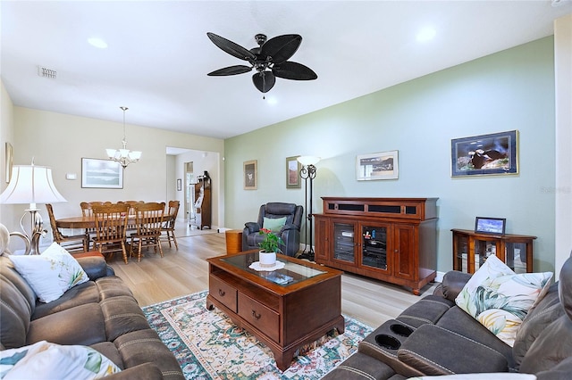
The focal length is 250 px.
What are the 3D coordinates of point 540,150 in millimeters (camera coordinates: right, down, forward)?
(2575, -403, 2539)

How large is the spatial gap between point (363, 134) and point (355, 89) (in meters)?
0.69

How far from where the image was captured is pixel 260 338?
1809mm

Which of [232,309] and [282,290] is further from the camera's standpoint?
[232,309]

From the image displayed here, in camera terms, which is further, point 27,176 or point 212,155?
point 212,155

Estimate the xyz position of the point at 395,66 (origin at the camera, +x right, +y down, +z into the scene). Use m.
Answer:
(1.34, -1.51, 3.06)

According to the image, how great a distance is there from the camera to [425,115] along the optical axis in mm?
3322

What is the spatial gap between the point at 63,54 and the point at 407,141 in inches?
169

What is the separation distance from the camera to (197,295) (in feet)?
9.27

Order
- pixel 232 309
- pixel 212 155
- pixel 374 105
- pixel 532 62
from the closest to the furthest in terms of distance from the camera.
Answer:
1. pixel 232 309
2. pixel 532 62
3. pixel 374 105
4. pixel 212 155

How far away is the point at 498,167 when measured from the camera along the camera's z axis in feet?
9.14

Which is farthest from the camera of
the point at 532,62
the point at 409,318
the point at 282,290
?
the point at 532,62

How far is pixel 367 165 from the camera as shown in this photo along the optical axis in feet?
12.9

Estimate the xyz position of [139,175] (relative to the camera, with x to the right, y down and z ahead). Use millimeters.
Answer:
(-3404, -344, 5840)

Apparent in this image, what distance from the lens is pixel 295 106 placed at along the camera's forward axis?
451 cm

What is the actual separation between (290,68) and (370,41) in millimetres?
920

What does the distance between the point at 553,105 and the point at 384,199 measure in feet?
5.97

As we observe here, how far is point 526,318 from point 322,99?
3.68 meters

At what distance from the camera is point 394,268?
3.04 m

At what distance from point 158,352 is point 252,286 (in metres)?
1.06

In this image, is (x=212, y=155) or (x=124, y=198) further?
(x=212, y=155)

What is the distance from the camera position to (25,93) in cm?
387

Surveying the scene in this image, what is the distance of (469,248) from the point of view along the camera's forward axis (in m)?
2.75
